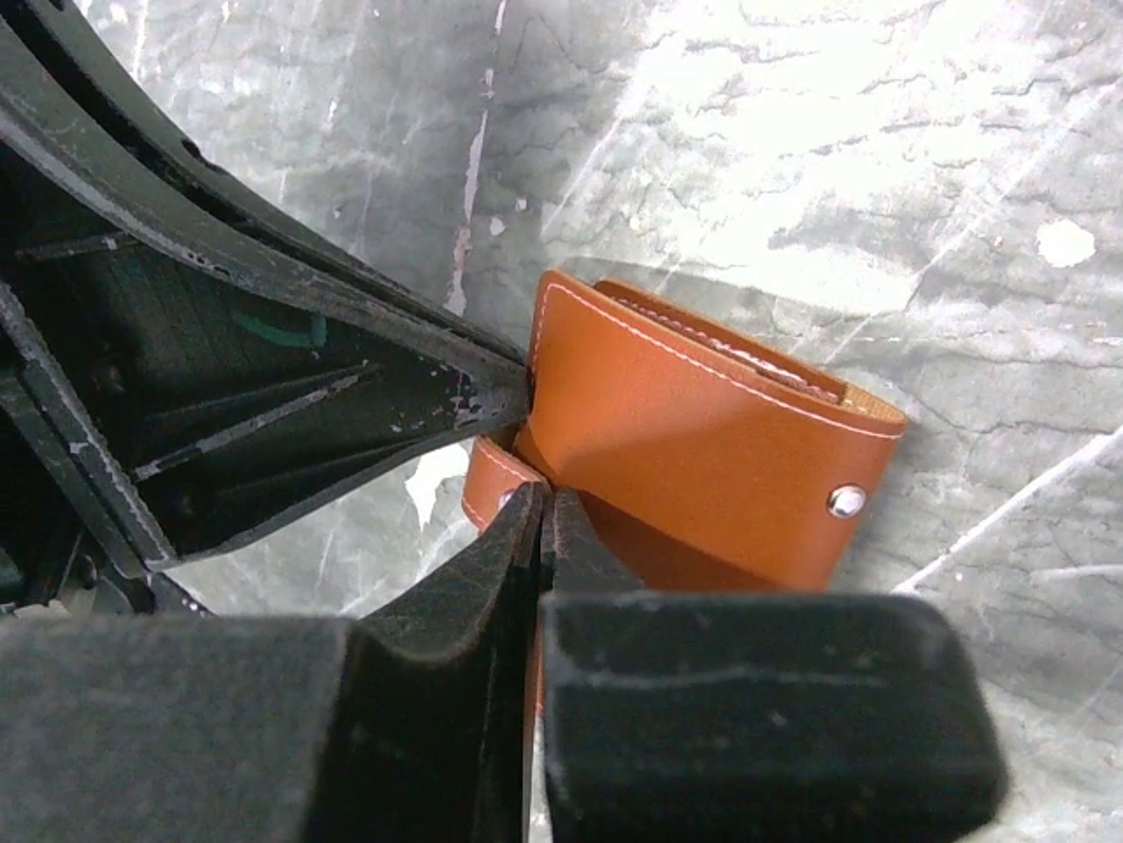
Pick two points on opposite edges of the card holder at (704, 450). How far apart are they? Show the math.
Real size ≈ 7.1 cm
Edges: (534, 387), (853, 530)
Size in the image = sqrt((853 - 534)^2 + (530 - 387)^2) = 350 px
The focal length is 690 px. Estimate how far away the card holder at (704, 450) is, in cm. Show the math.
Distance from the camera = focal length * real size / size in the image = 690 * 7.1 / 350 = 14.0 cm
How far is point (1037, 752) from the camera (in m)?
0.132
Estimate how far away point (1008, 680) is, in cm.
13.1
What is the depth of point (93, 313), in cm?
11.3
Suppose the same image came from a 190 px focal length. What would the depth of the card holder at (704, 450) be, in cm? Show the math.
Distance from the camera = focal length * real size / size in the image = 190 * 7.1 / 350 = 3.9 cm
